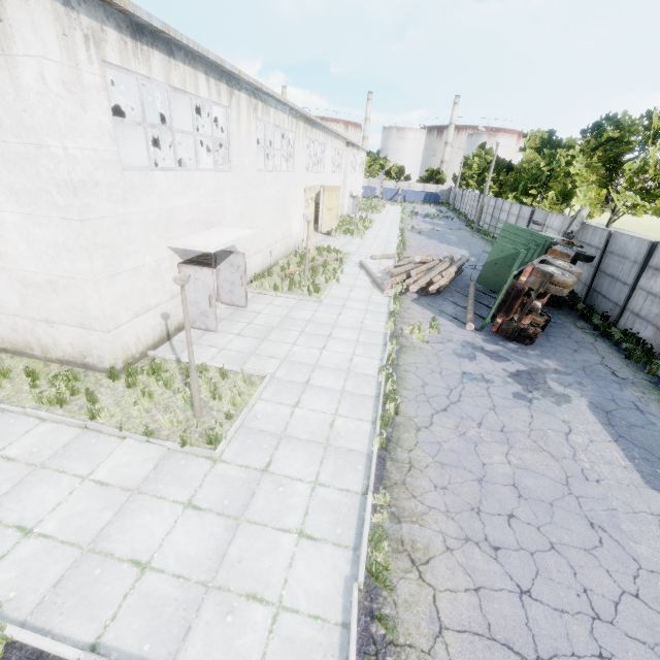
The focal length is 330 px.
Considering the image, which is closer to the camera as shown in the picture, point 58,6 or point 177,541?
point 177,541

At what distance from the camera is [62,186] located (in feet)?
22.0

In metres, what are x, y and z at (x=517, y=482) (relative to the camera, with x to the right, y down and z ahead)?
(3.76, 3.06, 6.63)

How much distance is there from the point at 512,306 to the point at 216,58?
495 inches

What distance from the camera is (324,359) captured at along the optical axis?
33.7ft

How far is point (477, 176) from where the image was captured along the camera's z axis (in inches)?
2301

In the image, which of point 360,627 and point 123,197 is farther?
point 123,197

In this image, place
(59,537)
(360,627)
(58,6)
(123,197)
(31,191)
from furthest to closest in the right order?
(123,197), (31,191), (58,6), (59,537), (360,627)

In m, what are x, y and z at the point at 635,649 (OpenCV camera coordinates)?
(4.03, 4.20, 4.35)

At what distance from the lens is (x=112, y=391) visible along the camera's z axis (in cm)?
814

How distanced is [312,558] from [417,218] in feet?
152

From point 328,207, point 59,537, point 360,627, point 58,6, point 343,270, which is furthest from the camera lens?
point 328,207

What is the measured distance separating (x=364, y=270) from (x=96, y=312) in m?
14.4

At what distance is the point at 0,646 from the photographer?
379 cm

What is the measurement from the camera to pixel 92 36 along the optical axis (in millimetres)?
6598

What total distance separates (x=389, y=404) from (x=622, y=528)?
15.6 feet

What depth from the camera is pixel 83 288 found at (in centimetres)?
771

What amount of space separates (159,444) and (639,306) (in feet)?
58.0

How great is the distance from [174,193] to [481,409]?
34.6 feet

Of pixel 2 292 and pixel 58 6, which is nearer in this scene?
pixel 58 6

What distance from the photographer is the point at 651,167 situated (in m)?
18.7

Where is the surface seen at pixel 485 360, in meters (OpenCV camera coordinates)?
(5.18, 1.02, 11.02)

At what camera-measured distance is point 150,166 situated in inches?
343
